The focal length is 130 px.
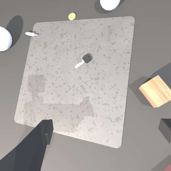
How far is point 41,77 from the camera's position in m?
0.33

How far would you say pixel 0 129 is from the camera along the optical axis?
34.1 cm

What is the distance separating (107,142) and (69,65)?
19.0 centimetres

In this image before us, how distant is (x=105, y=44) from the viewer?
0.30 m

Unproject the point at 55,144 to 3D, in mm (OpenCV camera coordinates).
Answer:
(-69, 135, 295)

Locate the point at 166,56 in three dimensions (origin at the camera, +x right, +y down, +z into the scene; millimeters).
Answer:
(157, -56, 267)

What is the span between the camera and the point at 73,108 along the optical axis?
0.30 meters

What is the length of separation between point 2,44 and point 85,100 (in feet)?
0.88

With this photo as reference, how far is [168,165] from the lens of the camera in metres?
0.24

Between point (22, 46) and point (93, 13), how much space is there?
8.51 inches

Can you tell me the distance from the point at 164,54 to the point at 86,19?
19.5cm

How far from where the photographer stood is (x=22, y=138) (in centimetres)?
31.9

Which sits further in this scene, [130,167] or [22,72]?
[22,72]

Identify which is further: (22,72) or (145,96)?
(22,72)

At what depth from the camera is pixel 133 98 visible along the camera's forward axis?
0.884 ft

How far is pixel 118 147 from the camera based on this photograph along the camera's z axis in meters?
0.26
